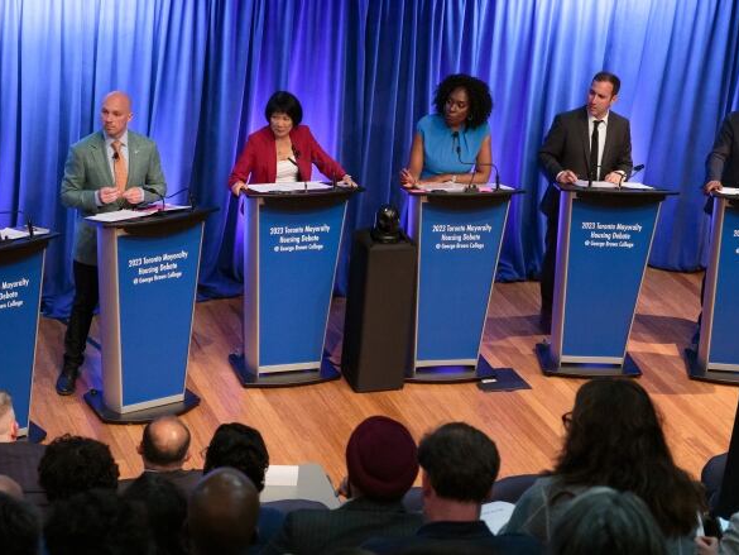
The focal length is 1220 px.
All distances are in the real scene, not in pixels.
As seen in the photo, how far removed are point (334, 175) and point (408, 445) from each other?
3.41 m

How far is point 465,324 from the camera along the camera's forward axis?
6548mm

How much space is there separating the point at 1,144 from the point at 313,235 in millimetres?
1961

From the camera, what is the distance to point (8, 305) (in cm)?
528

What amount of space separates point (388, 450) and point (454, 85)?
3.74 metres

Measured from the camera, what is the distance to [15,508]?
103 inches

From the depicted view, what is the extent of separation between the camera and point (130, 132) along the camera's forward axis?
6.04m

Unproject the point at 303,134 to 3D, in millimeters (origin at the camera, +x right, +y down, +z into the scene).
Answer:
(-355, -772, 6594)

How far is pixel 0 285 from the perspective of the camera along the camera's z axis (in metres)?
5.23

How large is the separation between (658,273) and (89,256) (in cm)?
441

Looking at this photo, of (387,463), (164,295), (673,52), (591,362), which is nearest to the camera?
(387,463)

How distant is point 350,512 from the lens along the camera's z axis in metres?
3.20

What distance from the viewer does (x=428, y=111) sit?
779cm

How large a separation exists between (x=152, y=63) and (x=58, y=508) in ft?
15.8

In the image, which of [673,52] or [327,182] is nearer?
[327,182]

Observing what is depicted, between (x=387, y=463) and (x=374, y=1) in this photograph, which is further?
(x=374, y=1)

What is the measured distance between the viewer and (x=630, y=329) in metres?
7.07

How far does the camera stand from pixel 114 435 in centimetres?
575

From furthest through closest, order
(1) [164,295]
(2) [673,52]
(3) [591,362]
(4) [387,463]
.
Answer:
(2) [673,52], (3) [591,362], (1) [164,295], (4) [387,463]

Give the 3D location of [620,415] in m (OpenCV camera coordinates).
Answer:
(0.65, 0.35, 3.15)

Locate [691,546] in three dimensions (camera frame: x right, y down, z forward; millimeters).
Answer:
(816, 682, 3098)

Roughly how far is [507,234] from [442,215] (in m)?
2.27

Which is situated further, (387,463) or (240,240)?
(240,240)
